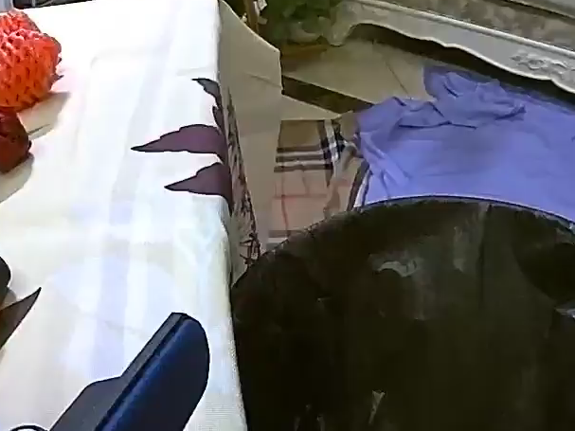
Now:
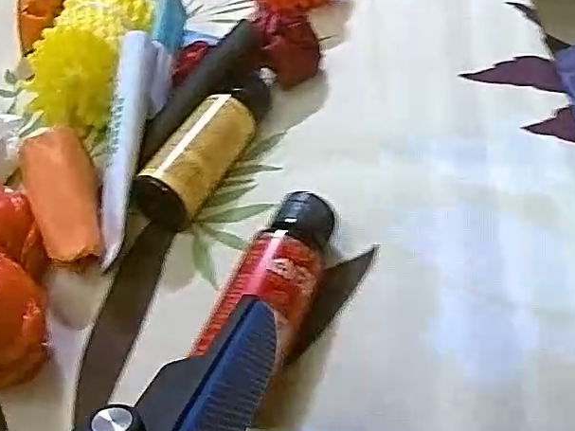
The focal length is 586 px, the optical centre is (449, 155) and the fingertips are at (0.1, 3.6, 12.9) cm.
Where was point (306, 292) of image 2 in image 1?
out of view
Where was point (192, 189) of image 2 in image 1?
out of view
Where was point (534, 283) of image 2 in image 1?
[146, 312]
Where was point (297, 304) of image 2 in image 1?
out of view
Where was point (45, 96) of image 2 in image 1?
out of view
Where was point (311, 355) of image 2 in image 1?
out of view
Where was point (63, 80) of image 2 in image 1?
out of view
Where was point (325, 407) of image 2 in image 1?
out of view
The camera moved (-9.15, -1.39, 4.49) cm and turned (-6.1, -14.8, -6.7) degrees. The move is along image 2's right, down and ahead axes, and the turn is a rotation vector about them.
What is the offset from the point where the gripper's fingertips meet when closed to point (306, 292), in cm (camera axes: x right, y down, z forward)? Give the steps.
Same point in image 1: out of view, so can't triangulate
Depth ≈ 15.6 cm
Right of the camera ≈ -4.0 cm
Down from the camera ≈ 3.8 cm
From the fingertips = (right, down, depth) - fingertips = (-4.0, 3.8, 15.6) - (0.1, 3.6, 12.9) = (-4.1, 0.2, 2.7) cm
Would closing now pinch that exact spot? no
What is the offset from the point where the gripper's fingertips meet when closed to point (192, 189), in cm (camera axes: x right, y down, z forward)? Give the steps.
Same point in image 1: out of view, so can't triangulate
Depth ≈ 17.9 cm
Right of the camera ≈ -8.4 cm
Down from the camera ≈ 1.1 cm
From the fingertips = (right, down, depth) - fingertips = (-8.4, 1.1, 17.9) - (0.1, 3.6, 12.9) = (-8.5, -2.5, 5.0) cm
Would closing now pinch that exact spot? no
